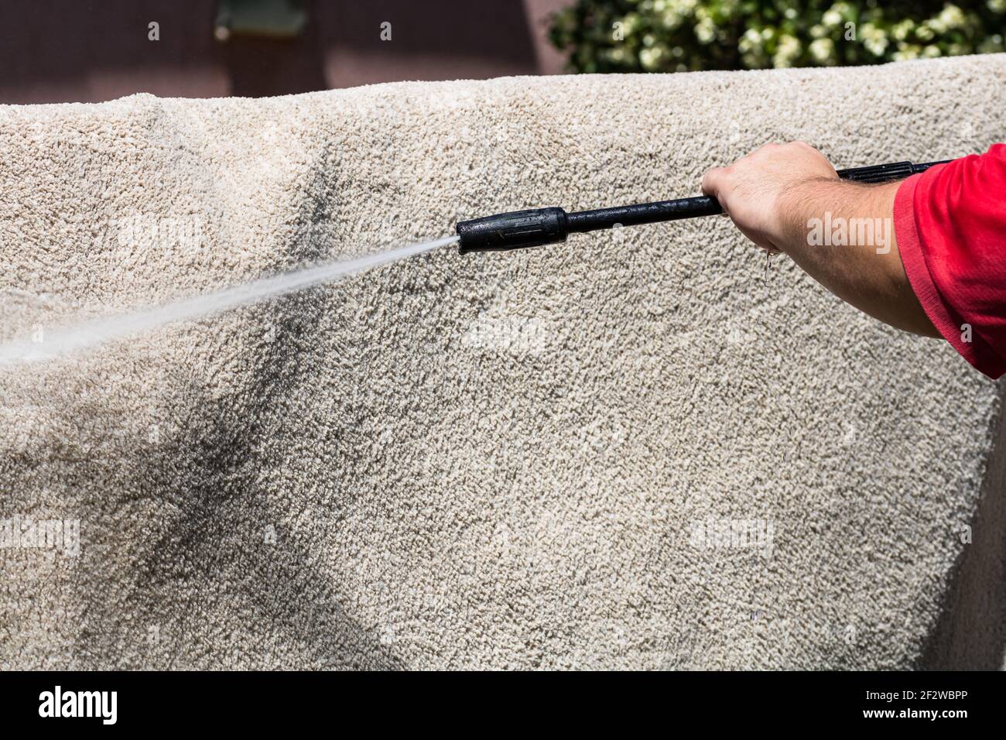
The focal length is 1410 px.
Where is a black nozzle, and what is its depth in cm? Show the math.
Location: (623, 214)
Opposite edges: (462, 238), (941, 162)
Size in the image = sqrt((941 - 462)**2 + (238 - 162)**2) = 485 px
Actual size ~ 44.0 cm
Distance from the camera = focal length * actual size / size in the image = 1410 * 44.0 / 485 = 127.9 cm
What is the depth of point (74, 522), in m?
1.318
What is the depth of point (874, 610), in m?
1.565
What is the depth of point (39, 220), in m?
1.312
